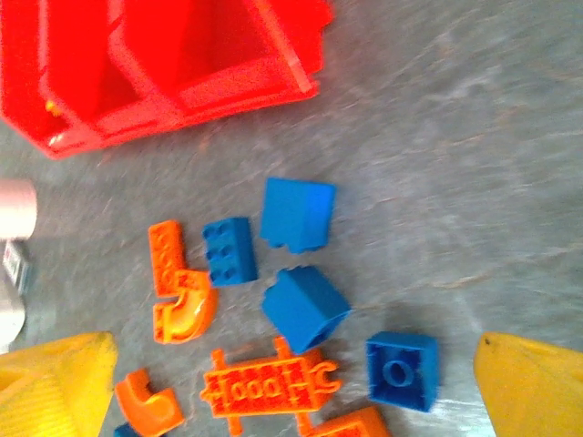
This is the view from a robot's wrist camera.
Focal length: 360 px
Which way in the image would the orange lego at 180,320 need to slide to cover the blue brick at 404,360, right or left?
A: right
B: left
A
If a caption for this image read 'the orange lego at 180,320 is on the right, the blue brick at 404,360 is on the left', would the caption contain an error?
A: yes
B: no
A
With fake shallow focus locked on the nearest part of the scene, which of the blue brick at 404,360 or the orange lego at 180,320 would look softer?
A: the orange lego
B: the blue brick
A
